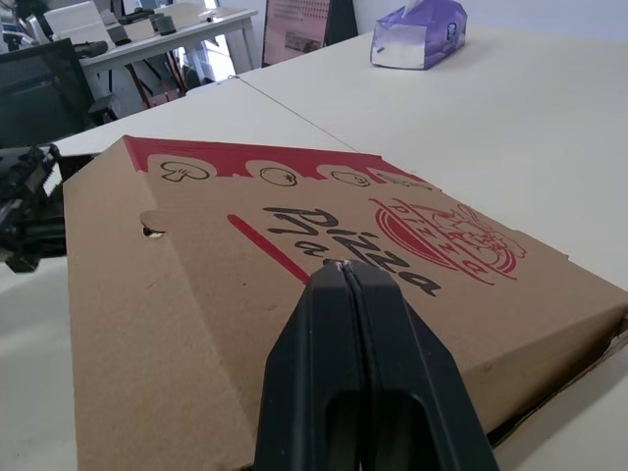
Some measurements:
Question: From this vantage point, how far off is the spot at (464, 363) in mm? Roughly is fine. Reply in plain English.
Answer: The estimated depth of the spot at (464, 363) from the camera is 101 millimeters.

Question: From this vantage point, how far off is the spot at (265, 212) in mm? Roughly is fine. Reply in plain English.
Answer: The estimated depth of the spot at (265, 212) from the camera is 157 millimeters.

Question: From this vantage point, how far off is the spot at (434, 217) in mm? Roughly is fine. Reply in plain English.
Answer: The estimated depth of the spot at (434, 217) from the camera is 211 millimeters.

Question: From this vantage point, how far off is the spot at (134, 182) in mm? Roughly is fine. Reply in plain English.
Answer: The estimated depth of the spot at (134, 182) from the camera is 160 millimeters.

Question: From this vantage point, how far off is the spot at (103, 275) in mm? Roughly is fine. Reply in plain English.
Answer: The estimated depth of the spot at (103, 275) from the camera is 120 millimeters.

Question: From this vantage point, how far off is the spot at (144, 452) in mm? Roughly is fine. Reply in plain English.
Answer: The estimated depth of the spot at (144, 452) from the camera is 74 millimeters.

